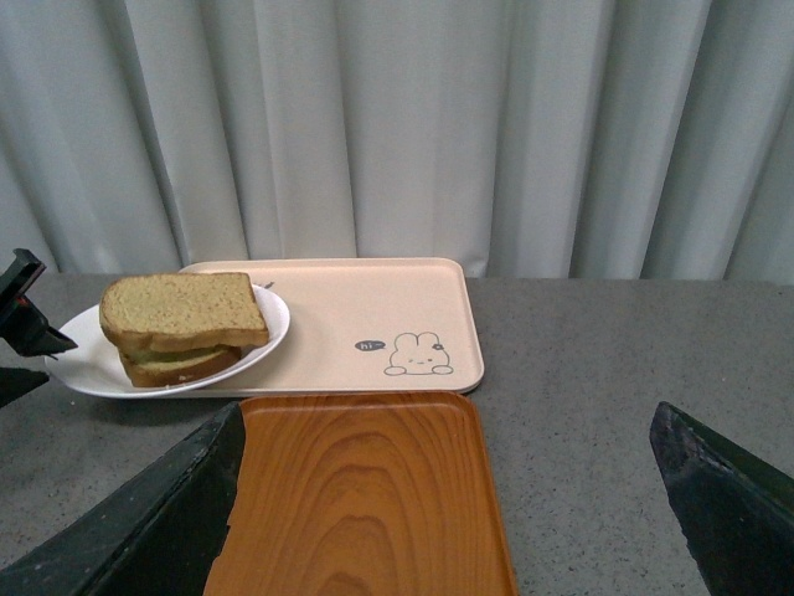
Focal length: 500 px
Check whether the wood-grain tray seen at (367, 497) lies right of the TCP.
A) Yes
B) No
B) No
Along the approach vector, what's the offset from the TCP to the wood-grain tray seen at (367, 497)?
A) 11.1 inches
B) 6.6 inches
B) 6.6 inches
